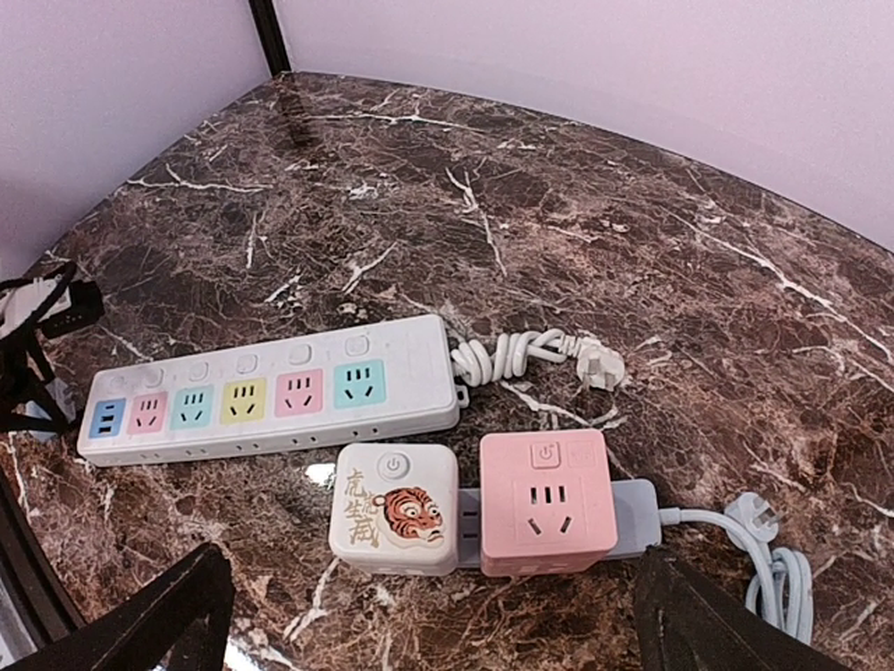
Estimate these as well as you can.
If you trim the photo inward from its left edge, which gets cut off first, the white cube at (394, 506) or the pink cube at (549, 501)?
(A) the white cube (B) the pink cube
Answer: (A)
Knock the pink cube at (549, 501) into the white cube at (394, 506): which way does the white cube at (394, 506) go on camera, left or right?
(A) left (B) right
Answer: (A)
